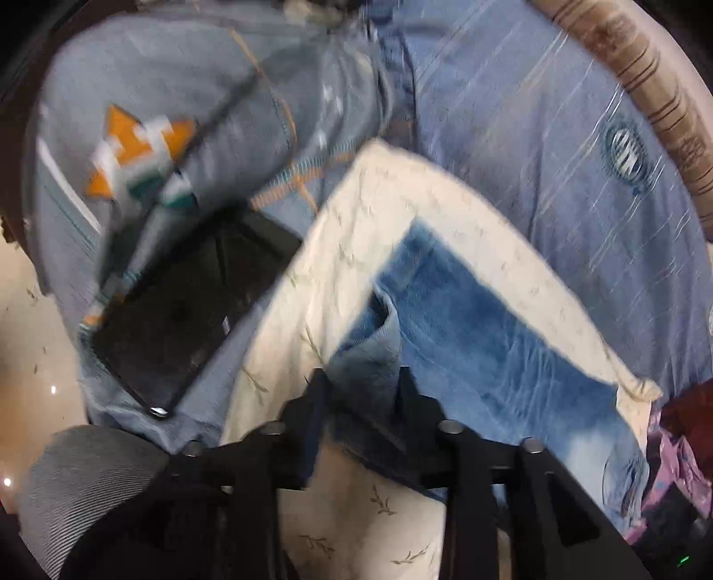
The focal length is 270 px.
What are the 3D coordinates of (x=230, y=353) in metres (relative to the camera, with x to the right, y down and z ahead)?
(-0.061, 0.023, 0.116)

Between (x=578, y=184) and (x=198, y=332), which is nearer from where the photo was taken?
(x=198, y=332)

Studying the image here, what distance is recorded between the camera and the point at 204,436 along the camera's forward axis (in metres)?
0.093

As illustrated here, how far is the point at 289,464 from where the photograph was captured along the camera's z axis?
0.064m

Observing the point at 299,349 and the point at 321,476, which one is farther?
the point at 299,349

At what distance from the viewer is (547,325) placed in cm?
26.3

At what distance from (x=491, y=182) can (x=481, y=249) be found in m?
0.179

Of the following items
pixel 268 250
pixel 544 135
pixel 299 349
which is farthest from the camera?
pixel 544 135

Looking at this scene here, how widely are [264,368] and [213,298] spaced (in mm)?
44

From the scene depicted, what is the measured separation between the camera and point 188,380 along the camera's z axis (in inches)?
3.94

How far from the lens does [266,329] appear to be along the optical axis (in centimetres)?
12.9

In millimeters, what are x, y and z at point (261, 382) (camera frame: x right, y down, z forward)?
(-45, 36, 116)

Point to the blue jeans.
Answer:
[490,338]

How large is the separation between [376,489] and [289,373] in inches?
2.80

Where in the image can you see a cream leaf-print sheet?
[401,188]

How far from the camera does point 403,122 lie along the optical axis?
1.187 ft

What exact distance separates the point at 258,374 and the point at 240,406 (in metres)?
0.018

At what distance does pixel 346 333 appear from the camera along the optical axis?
0.141 meters

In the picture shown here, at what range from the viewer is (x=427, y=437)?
0.073 m
